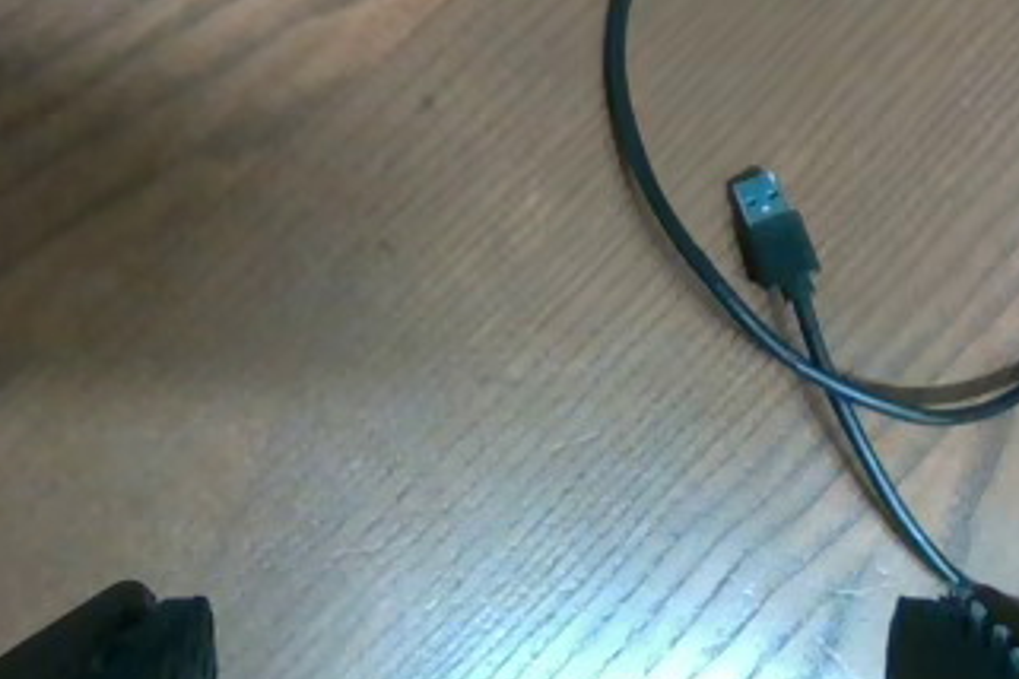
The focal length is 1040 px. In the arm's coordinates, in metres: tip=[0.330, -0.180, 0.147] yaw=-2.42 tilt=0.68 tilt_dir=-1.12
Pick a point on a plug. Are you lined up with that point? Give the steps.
Plug: at (779, 249)
Where the gripper would land if lowered vertically: (409, 546)
Offset right in the image: about 0.090 m
Offset up in the image: about 0.075 m
Image right, in the arm's axes = (cos(yaw), sin(yaw)) = (cos(-2.42), sin(-2.42)) = (-0.751, -0.661)
Image up, in the arm's axes = (-sin(yaw), cos(yaw)) = (0.661, -0.751)
Move = offset right * image right + offset up * image up = 0.090 * (-0.751, -0.661) + 0.075 * (0.661, -0.751) = (-0.018, -0.116) m
Target = tip + move = (0.330, -0.180) + (-0.018, -0.116) = (0.312, -0.296) m
Distance to move = sqrt((-0.018)^2 + (-0.116)^2) = 0.117 m
Lined up (within 0.02 m)? 0.117 >= 0.02, so no
